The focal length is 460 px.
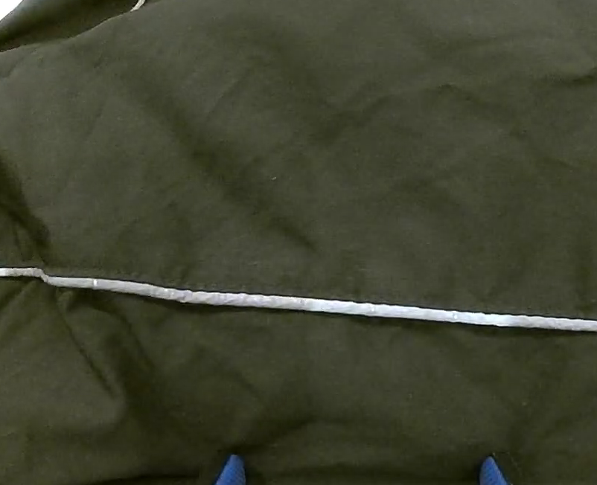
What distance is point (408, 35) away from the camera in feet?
0.462

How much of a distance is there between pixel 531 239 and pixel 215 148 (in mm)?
100

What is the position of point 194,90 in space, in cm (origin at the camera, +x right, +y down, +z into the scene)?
(-3.6, -5.2, 14.7)

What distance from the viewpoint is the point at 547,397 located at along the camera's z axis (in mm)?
109

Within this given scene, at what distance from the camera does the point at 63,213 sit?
15.0 centimetres

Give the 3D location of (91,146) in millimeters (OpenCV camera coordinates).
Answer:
(-76, -38, 155)

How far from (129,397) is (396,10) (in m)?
0.152

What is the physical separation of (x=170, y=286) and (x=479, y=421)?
0.097 meters

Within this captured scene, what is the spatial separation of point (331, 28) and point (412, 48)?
0.027m

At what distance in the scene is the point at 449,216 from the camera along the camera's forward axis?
0.416ft

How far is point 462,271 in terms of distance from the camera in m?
0.122

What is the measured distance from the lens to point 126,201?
5.67 inches

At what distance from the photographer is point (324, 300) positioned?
0.404 ft

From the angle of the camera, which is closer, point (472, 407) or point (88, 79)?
point (472, 407)

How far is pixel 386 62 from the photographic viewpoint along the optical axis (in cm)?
13.8

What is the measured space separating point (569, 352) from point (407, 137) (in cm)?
7.9

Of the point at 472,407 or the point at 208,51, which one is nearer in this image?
the point at 472,407

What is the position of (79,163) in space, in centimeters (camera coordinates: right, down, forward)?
(-8.0, -3.2, 15.4)

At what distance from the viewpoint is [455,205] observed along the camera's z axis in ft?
0.417

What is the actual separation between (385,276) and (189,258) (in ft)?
0.189
